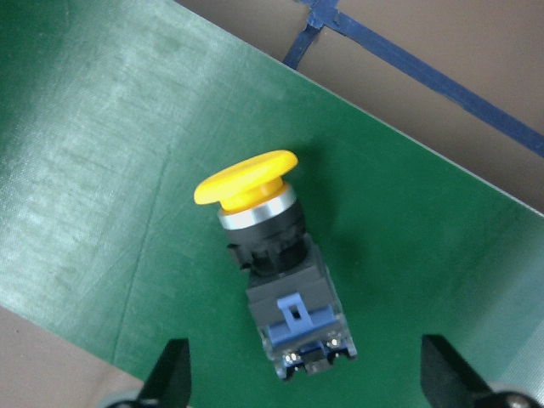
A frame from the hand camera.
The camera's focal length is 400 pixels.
**How far is the yellow button near [252, 182] laterally from where the fingertips are?**
1.9 cm left

**in gripper-cam coordinates, is the yellow button near [252, 182] an up move or a down move?**
up

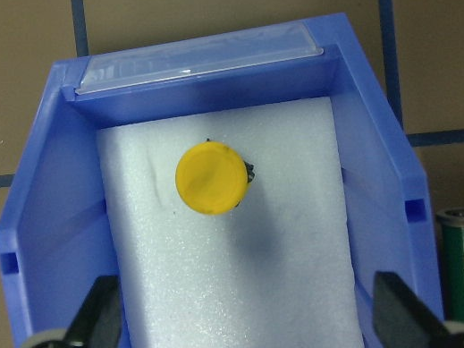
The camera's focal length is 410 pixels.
**How far is the yellow button near [211, 178] laterally from where the fingertips are?**
1.3 cm left

**in gripper-cam coordinates, is the yellow button near [211, 178] an up move or a down move?**
up

